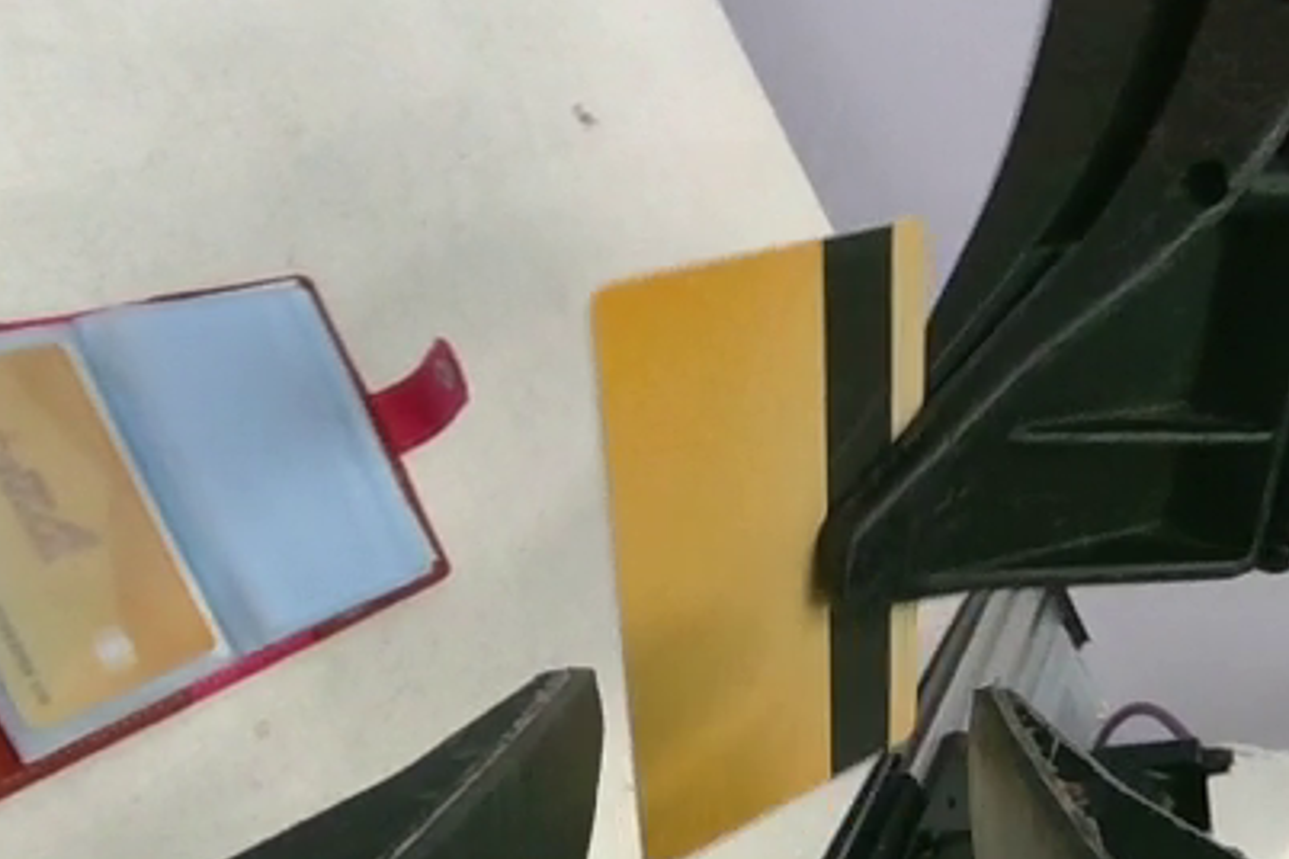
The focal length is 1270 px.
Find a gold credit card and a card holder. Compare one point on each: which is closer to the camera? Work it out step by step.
Gold credit card: pixel (758, 379), depth ≈ 16.2 cm
Card holder: pixel (97, 514), depth ≈ 30.7 cm
Depths: 16.2 < 30.7
Closer: gold credit card
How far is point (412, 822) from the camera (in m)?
0.10
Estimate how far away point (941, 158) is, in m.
0.72
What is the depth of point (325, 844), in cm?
9.3
